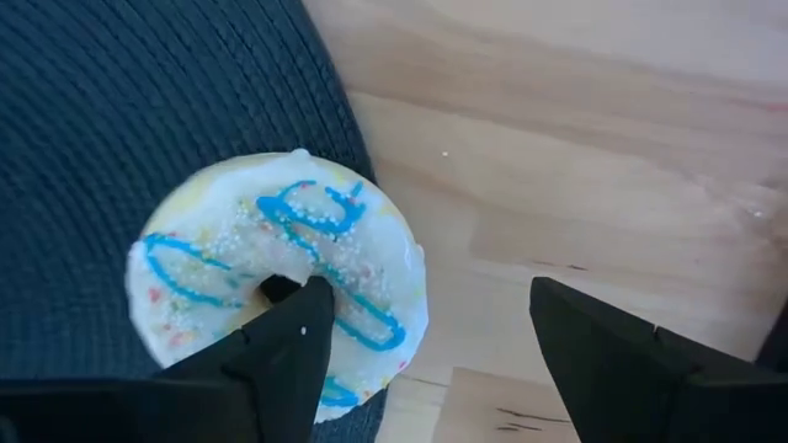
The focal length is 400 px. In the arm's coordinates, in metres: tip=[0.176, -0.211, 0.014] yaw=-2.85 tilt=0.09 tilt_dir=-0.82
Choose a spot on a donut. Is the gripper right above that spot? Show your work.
Donut: at (275, 214)
Going straight down, the gripper lands at: (432, 267)
Gap right in the image ≈ -0.039 m
Gap up in the image ≈ 0.024 m
Image right, in the arm's axes = (cos(yaw), sin(yaw)) = (cos(-2.85), sin(-2.85)) = (-0.958, -0.287)
Image up, in the arm's axes = (-sin(yaw), cos(yaw)) = (0.287, -0.958)
Move = gap right × image right + gap up × image up = -0.039 × (-0.958, -0.287) + 0.024 × (0.287, -0.958) = (0.044, -0.012) m
New position = tip + move = (0.176, -0.211) + (0.044, -0.012) = (0.220, -0.223) m
Length of the move = √(0.044² + (-0.012)²) = 0.046 m
Lined up (within 0.02 m)? 0.046 ≥ 0.02, so no
